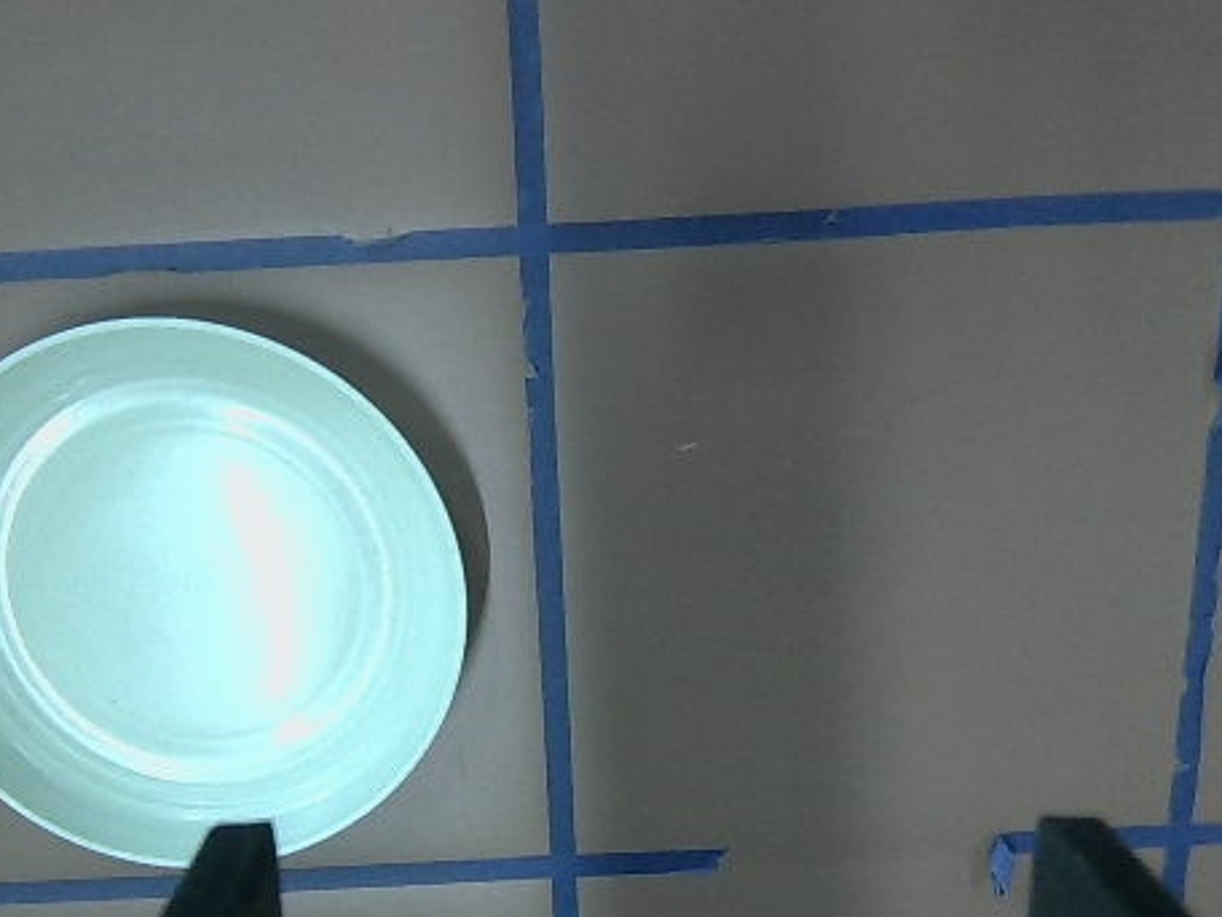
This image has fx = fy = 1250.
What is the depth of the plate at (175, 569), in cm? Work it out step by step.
Real span ≈ 19.7 cm
Opposite edges: (176, 320), (176, 864)
Apparent span = 864 - 320 = 544 px
Depth = focal length * real span / apparent span = 1250 * 19.7 / 544 = 45.3 cm
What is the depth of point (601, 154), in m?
0.410
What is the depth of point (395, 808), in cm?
47.7
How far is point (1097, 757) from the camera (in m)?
0.473
